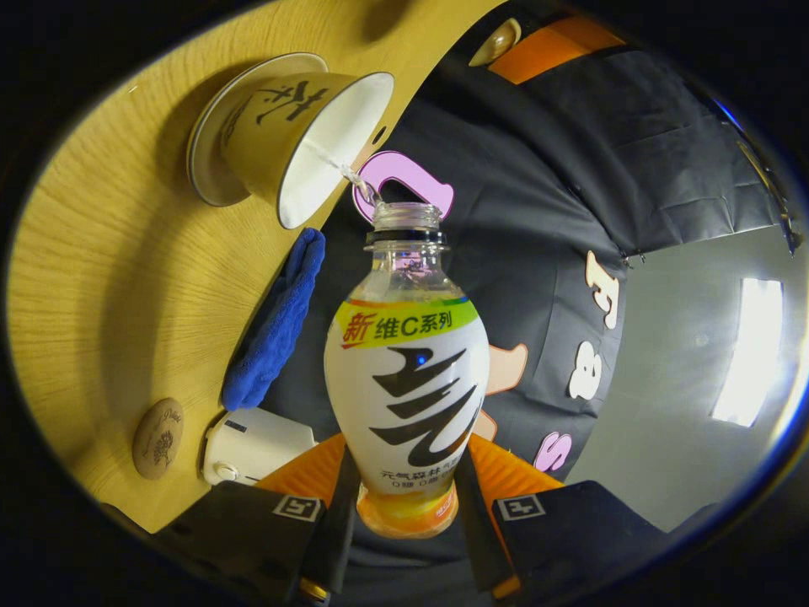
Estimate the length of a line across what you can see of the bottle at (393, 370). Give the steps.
True size ≈ 5.5 cm
Endpoints: (324, 370), (488, 370)
Apparent size = 488 - 324 = 164 px
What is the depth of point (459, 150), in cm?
64.7
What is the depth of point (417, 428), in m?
0.080
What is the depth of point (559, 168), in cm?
73.5
